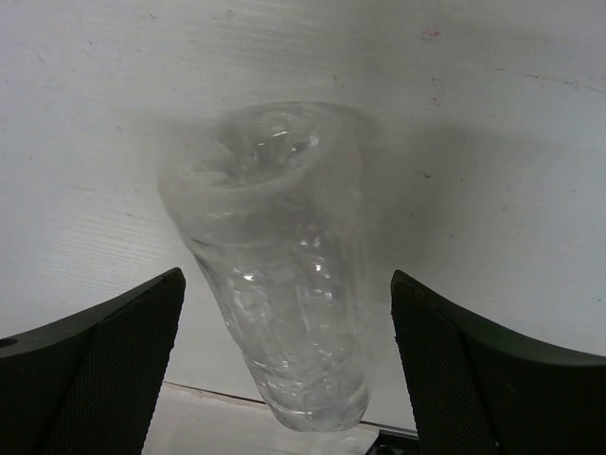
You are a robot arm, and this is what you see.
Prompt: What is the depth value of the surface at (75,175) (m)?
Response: About 0.181 metres

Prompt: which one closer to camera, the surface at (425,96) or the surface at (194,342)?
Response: The surface at (425,96)

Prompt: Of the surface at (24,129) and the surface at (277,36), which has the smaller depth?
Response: The surface at (277,36)

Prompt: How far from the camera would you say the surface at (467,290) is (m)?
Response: About 0.192 metres

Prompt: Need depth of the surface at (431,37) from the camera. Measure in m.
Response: About 0.116 metres

